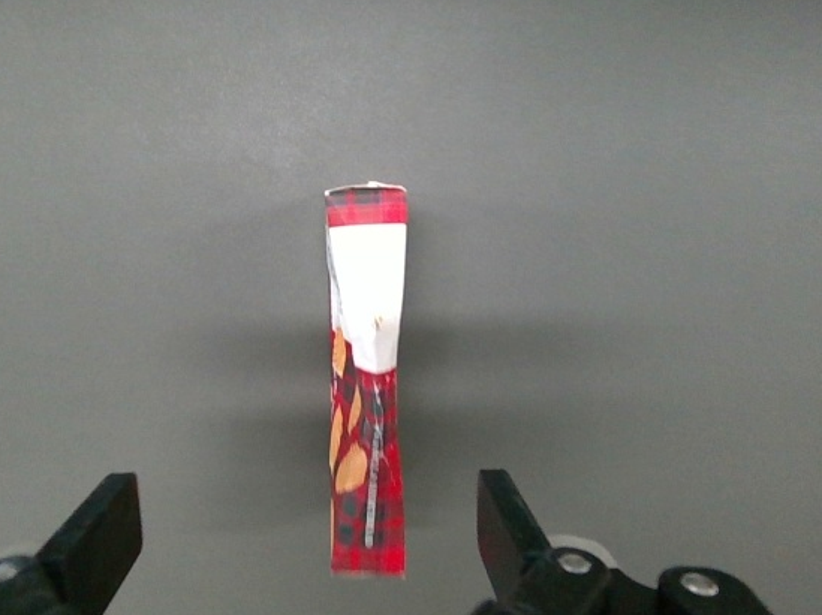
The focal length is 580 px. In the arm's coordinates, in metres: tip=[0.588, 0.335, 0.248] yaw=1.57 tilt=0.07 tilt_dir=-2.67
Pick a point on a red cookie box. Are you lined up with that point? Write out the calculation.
Red cookie box: pixel (369, 389)
Where the gripper would land: (333, 352)
Offset right in the picture ≈ 0.020 m
Offset up in the picture ≈ -0.014 m
Picture right, in the arm's axes = (cos(yaw), sin(yaw)) = (cos(1.57), sin(1.57)) = (0.001, 1.000)
Picture up, in the arm's axes = (-sin(yaw), cos(yaw)) = (-1.000, 0.001)
Move = offset right · picture right + offset up · picture up = 0.020 · (0.001, 1.000) + (-0.014) · (-1.000, 0.001) = (0.014, 0.020) m
Goal = tip + move = (0.588, 0.335) + (0.014, 0.020) = (0.602, 0.355) m
Length of the move = √(0.014² + 0.020²) = 0.024 m
Lined up (within 0.02 m)? 0.024 ≥ 0.02, so no
